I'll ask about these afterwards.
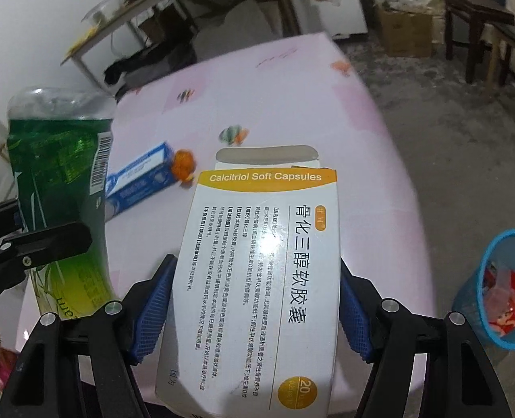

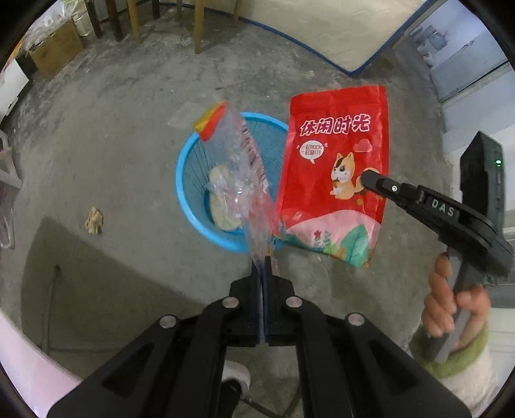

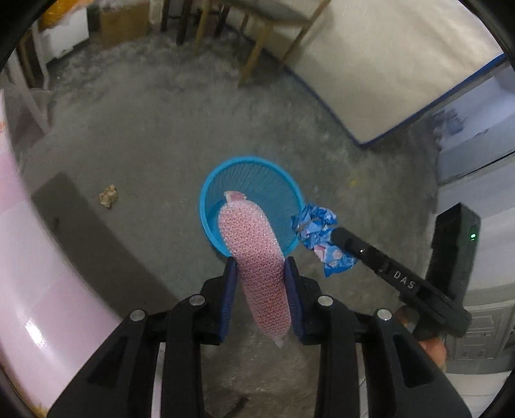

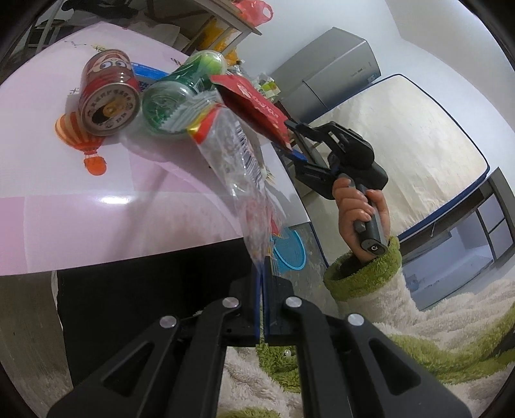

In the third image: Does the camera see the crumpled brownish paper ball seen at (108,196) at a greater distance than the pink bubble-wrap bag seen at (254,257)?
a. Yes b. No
a.

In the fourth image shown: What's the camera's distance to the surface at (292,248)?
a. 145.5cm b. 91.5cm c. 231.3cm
b.

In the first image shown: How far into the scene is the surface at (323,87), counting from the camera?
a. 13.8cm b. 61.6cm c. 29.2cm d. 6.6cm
c.

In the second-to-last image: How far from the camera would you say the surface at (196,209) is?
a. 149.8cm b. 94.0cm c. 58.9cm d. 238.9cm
c.

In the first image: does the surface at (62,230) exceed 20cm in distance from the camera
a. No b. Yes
a.

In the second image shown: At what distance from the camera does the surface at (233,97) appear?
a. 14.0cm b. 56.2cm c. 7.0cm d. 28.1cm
b.

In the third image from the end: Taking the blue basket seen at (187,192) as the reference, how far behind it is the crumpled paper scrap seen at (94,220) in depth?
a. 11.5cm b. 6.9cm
a.

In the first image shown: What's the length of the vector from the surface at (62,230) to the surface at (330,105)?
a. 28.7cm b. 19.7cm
a.

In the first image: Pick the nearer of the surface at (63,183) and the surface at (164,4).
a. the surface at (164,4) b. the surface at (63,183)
b.

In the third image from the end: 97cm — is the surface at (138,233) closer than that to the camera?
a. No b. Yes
b.

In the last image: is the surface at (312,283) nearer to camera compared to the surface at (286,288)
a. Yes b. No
b.

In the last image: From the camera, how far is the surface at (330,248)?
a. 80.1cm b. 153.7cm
b.

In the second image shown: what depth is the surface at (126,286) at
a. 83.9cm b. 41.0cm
b.

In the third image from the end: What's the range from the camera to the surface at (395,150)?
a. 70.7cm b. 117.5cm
a.

